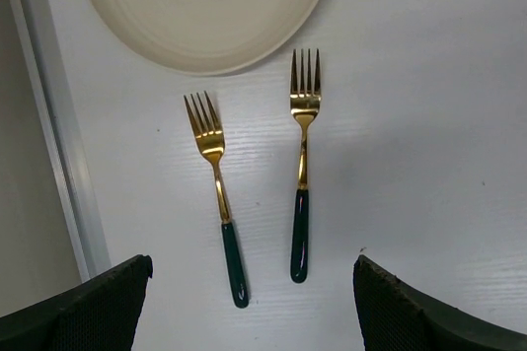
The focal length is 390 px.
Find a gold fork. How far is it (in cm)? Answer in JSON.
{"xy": [205, 125], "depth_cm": 32.4}
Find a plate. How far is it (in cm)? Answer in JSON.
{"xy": [200, 27], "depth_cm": 30.4}
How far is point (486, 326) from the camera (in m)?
0.08
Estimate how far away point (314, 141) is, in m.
0.32
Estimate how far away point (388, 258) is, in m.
0.33
